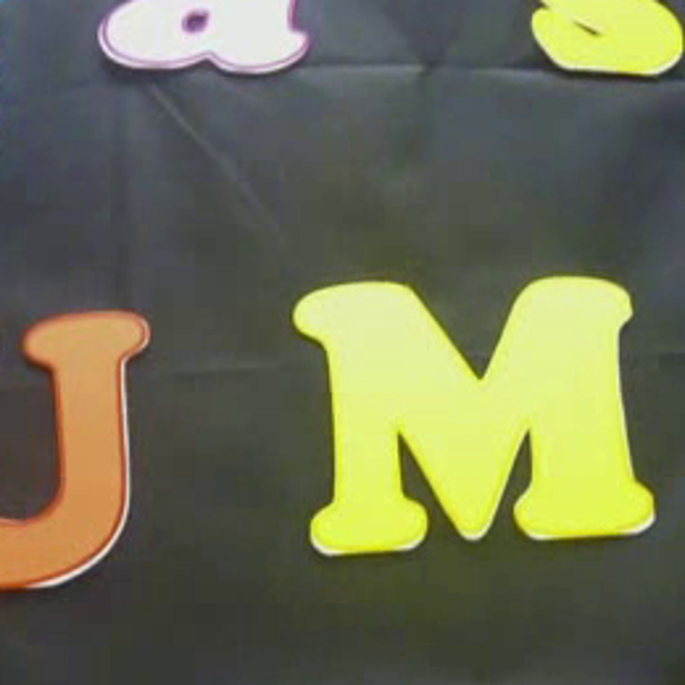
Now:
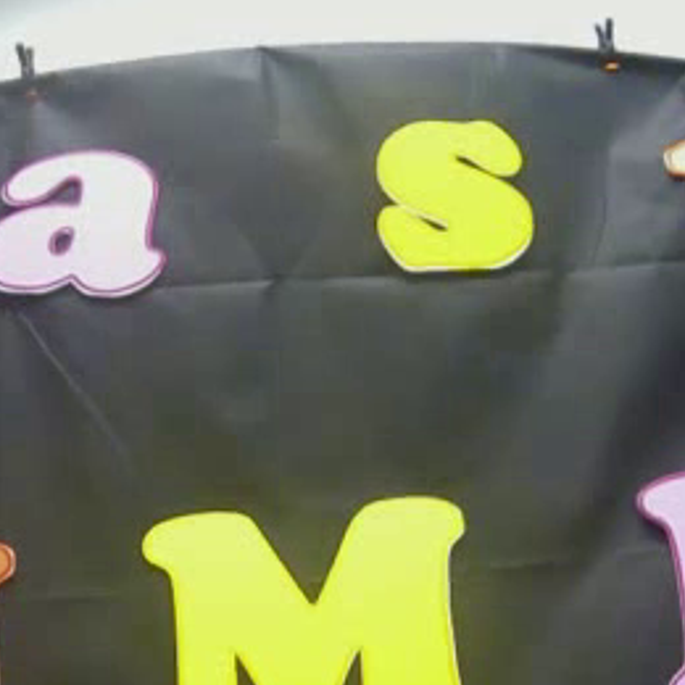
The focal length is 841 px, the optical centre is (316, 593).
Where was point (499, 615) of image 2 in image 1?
[668, 402]
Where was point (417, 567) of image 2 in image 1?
[586, 346]
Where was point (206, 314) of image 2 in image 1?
[356, 93]
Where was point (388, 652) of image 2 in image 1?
[558, 432]
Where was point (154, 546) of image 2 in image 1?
[306, 316]
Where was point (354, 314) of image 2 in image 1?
[510, 103]
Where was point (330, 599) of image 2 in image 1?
[498, 374]
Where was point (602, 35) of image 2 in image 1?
out of view
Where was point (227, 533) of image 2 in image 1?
[387, 303]
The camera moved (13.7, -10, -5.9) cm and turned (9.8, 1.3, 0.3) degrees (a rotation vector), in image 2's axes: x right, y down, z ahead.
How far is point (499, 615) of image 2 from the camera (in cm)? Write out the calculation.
Same point in image 1: (668, 402)
Lens distortion: too large to triangulate
Depth: about 80.9 cm
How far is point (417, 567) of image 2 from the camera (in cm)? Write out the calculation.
Same point in image 1: (586, 346)
Lens distortion: too large to triangulate
Depth: about 81.2 cm
